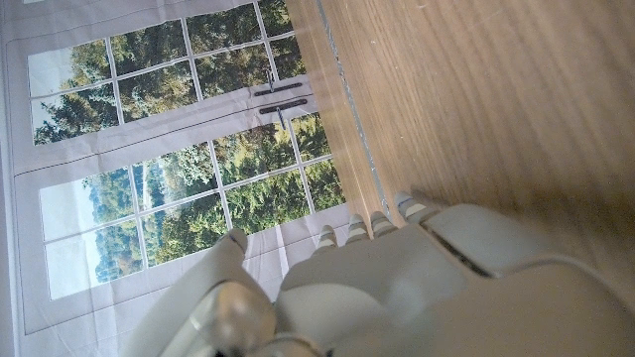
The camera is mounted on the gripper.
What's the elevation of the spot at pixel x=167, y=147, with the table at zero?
38.1 cm
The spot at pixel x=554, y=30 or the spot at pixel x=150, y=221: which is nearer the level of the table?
the spot at pixel x=554, y=30
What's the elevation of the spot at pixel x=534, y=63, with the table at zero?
0.0 cm
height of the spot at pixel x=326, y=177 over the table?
2.9 cm
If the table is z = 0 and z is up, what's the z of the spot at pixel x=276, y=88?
8.6 cm
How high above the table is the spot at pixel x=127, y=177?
48.4 cm
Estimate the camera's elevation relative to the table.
9.8 cm
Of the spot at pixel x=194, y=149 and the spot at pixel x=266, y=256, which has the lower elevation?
the spot at pixel x=266, y=256
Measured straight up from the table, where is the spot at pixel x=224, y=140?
24.5 cm
